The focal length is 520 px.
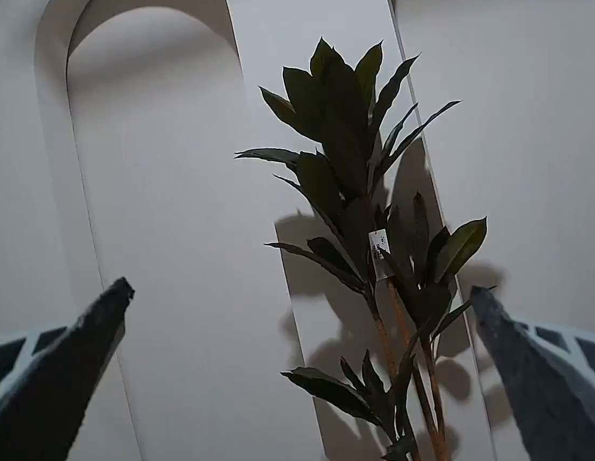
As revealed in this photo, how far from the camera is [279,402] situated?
6.007 ft

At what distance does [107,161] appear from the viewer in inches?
77.04

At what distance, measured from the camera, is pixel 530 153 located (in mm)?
1564

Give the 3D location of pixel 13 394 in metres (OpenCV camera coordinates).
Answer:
(-0.047, 0.027, 0.084)

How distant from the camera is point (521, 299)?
1612mm

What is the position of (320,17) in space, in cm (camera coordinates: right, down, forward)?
(6.8, -64.0, 151.3)

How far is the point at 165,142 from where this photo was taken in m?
1.882

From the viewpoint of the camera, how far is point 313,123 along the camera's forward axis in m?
1.234

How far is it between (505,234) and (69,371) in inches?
65.42

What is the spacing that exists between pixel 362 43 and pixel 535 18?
0.568 metres

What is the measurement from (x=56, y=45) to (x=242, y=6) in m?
0.829

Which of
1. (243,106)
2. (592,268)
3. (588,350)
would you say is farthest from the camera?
(243,106)

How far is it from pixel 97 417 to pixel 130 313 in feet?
1.259

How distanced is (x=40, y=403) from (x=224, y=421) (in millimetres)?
1935

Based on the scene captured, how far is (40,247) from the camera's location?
1.842 m

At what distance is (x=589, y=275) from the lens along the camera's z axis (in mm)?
1548

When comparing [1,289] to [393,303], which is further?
[1,289]

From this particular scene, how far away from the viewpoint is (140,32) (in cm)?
188.2

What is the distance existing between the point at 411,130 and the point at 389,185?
17.8 cm

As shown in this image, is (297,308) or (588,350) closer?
(588,350)

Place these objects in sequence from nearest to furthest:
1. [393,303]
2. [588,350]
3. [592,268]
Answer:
[588,350] → [393,303] → [592,268]

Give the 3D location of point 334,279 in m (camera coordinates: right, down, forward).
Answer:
(0.108, 0.152, 1.570)
